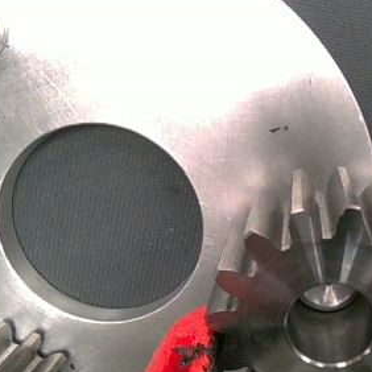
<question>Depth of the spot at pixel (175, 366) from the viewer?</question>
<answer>8.0 cm</answer>
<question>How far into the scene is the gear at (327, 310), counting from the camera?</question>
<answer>8.5 cm</answer>
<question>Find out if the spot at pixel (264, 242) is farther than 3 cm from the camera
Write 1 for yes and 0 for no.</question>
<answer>1</answer>
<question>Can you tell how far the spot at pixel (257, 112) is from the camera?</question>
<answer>11.3 cm</answer>
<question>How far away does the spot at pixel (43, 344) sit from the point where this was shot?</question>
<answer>13.7 cm</answer>
